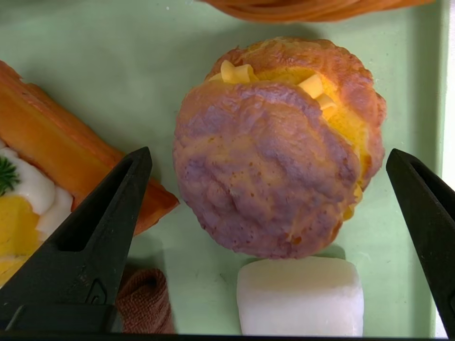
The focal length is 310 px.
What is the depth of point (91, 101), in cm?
13.7
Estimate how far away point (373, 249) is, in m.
0.162
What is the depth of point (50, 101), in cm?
12.2
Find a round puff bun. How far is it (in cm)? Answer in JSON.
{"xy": [277, 159], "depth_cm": 8.2}
